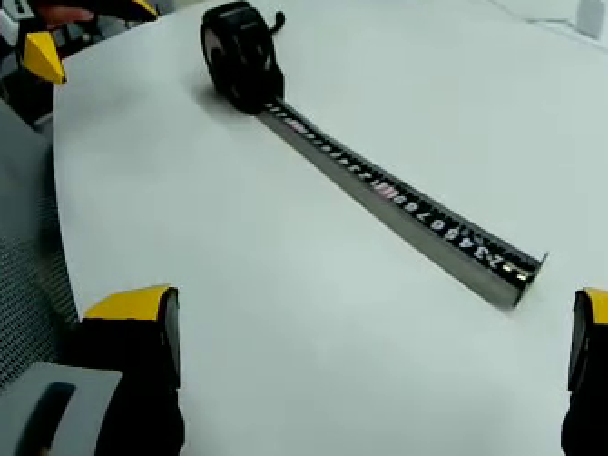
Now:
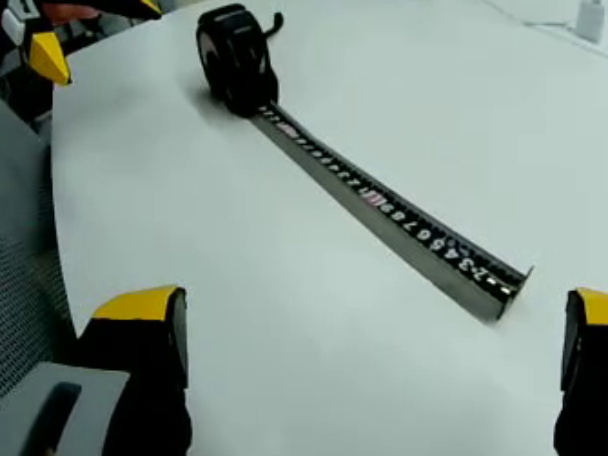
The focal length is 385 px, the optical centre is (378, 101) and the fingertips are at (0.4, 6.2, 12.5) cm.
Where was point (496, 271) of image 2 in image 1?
[511, 259]
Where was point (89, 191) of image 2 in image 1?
[90, 192]
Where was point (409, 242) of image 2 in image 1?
[423, 232]
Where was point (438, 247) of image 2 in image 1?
[452, 237]
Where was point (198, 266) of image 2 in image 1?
[205, 263]
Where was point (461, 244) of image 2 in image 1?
[476, 233]
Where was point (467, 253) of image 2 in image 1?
[481, 241]
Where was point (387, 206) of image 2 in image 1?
[399, 197]
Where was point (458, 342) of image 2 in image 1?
[470, 332]
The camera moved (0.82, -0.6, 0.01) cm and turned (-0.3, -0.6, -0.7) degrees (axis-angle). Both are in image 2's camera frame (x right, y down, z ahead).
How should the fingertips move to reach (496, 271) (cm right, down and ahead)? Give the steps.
In image 1: (511, 259)
Lens distortion: too large to triangulate
Estimated depth ≈ 17.6 cm
Right of the camera ≈ 6.0 cm
Down from the camera ≈ 8.7 cm
From the fingertips = (right, down, depth) − fingertips = (6.0, 8.7, 17.6) − (0.4, 6.2, 12.5) = (5.6, 2.5, 5.1) cm
Between the fingers? no
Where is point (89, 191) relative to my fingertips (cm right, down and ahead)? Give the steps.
In image 1: (90, 192)
Lens distortion: too large to triangulate
Estimated depth ≈ 23.0 cm
Right of the camera ≈ -22.3 cm
Down from the camera ≈ 7.0 cm
From the fingertips = (right, down, depth) − fingertips = (-22.3, 7.0, 23.0) − (0.4, 6.2, 12.5) = (-22.7, 0.8, 10.5) cm
Between the fingers? no
